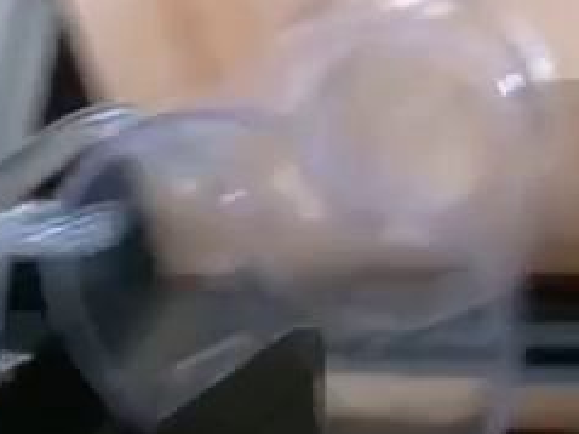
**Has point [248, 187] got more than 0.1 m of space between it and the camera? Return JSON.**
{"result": true}

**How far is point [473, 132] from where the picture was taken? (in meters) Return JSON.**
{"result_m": 0.179}

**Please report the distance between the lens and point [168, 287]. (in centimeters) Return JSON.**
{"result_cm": 22.9}

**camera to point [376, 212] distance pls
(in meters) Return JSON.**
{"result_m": 0.197}

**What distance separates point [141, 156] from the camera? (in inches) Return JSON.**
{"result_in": 8.4}

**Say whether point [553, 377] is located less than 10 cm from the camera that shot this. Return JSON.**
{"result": false}

